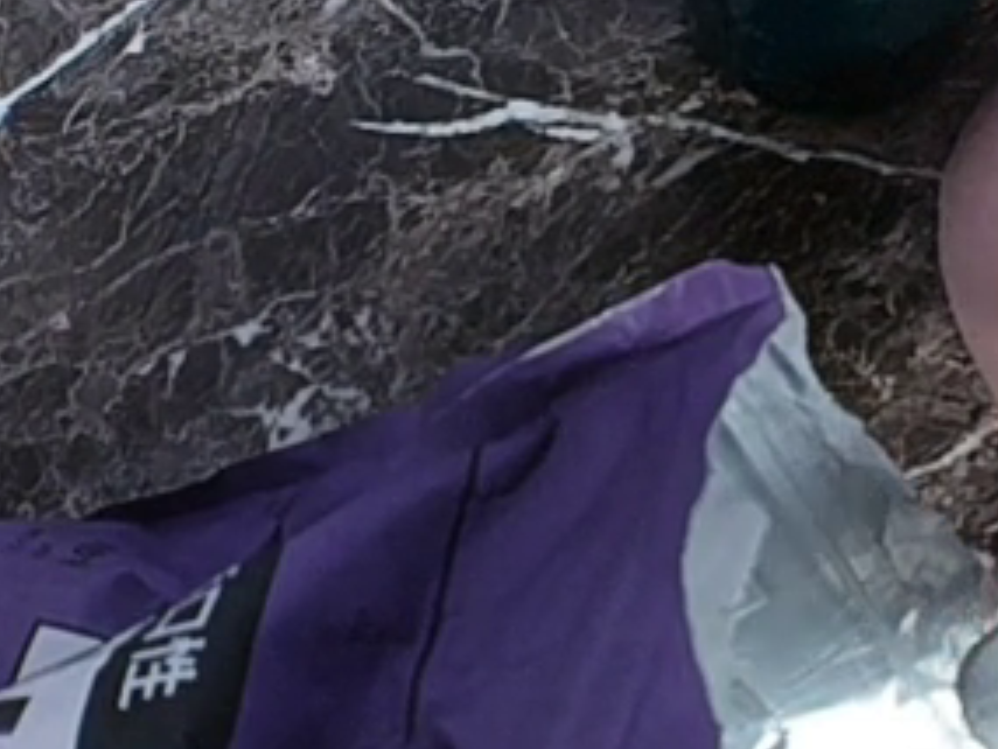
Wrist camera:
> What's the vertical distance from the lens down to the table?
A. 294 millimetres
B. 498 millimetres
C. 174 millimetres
A
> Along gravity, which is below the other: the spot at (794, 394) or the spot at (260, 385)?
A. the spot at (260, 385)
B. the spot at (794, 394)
A
